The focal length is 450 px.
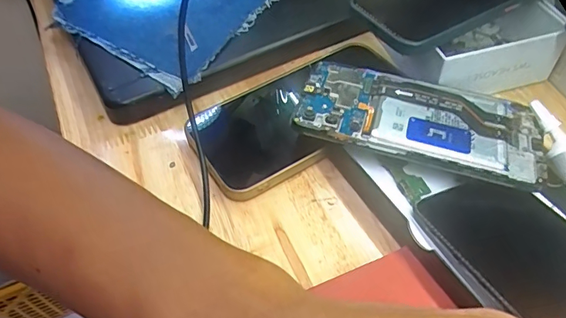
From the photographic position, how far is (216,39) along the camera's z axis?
1.133 ft

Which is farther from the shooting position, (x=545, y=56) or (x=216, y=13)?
(x=216, y=13)

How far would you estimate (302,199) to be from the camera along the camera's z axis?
0.284 m

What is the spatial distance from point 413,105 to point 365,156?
5.0 cm

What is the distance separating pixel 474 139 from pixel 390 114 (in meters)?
0.053

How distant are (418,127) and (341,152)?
0.166 ft

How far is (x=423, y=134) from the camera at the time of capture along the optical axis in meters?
0.275

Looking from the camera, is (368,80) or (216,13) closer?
(368,80)

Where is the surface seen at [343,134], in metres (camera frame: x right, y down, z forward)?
(0.037, -0.015, 0.276)

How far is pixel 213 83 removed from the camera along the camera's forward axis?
1.110ft

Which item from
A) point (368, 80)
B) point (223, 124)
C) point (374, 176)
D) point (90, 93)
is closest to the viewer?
point (374, 176)

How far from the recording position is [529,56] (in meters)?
0.313

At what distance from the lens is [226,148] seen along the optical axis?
543mm

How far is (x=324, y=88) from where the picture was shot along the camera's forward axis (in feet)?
0.979

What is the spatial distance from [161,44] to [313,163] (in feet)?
0.507

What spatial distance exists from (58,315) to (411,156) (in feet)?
2.910

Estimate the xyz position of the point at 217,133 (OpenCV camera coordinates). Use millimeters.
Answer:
(-76, -30, 522)

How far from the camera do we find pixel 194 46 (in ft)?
1.120

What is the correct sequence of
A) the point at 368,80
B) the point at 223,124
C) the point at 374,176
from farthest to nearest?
the point at 223,124
the point at 368,80
the point at 374,176

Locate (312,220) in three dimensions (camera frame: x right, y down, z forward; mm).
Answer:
(18, 38, 274)

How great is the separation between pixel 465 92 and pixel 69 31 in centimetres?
30.7

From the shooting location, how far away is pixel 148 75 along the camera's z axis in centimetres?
32.7

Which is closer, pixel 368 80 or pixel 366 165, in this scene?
pixel 366 165
